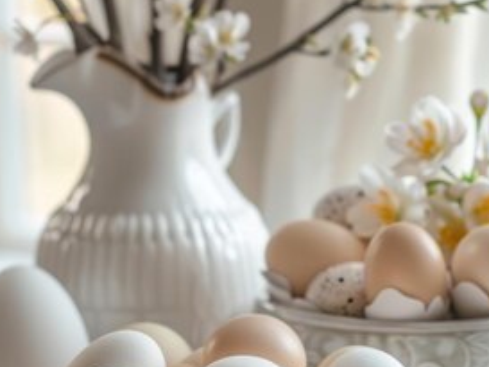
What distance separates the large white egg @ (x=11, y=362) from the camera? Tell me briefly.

About 1093mm from the camera.

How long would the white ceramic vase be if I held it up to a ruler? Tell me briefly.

It comes to about 158mm.

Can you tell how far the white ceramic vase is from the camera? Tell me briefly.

Maybe 1184mm.

